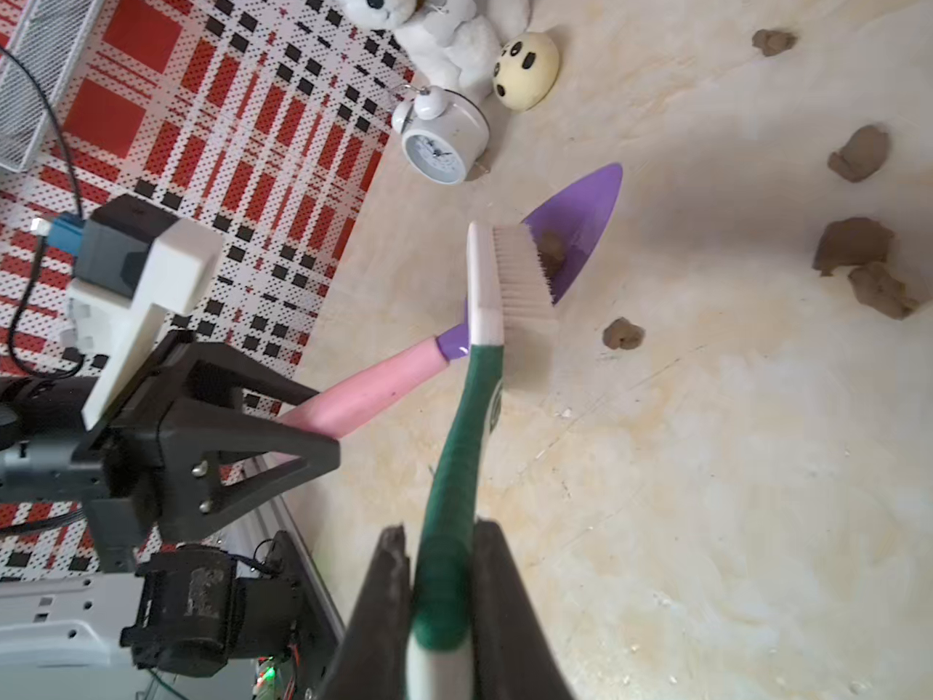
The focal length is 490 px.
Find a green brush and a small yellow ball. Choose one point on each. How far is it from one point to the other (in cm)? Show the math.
Green brush: pixel (511, 302), depth ≈ 16.5 cm
Small yellow ball: pixel (526, 68), depth ≈ 45.6 cm
Offset in the image plane ≈ 20.4 cm
Depth offset = 45.6 - 16.5 = 29.1 cm
Total distance = sqrt(offset in the image plane^2 + depth offset^2) = sqrt(20.4^2 + 29.1^2) = 35.5 cm
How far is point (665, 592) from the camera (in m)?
0.248
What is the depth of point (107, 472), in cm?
20.2
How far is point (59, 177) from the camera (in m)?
0.594
